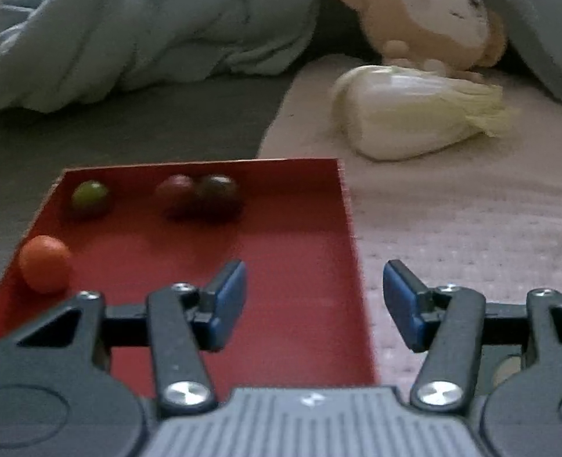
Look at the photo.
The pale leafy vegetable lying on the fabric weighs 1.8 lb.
Which has the larger distance to the camera, the point at column 460, row 369 or the point at column 489, row 321? the point at column 489, row 321
the point at column 328, row 369 vs the red tray at column 285, row 248, which is further away the red tray at column 285, row 248
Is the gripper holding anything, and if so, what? Nothing, it's empty
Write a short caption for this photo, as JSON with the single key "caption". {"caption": "A gripper in front of a red tray holding small round items, with a pale leafy vegetable and a soft toy behind"}
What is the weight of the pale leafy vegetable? 1.8 lb
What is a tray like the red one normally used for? It is used for holding or carrying small items together.
Next, the distance between the red tray at column 285, row 248 and the point at column 489, row 321. Measure in mm. No need to be exact. 223 mm
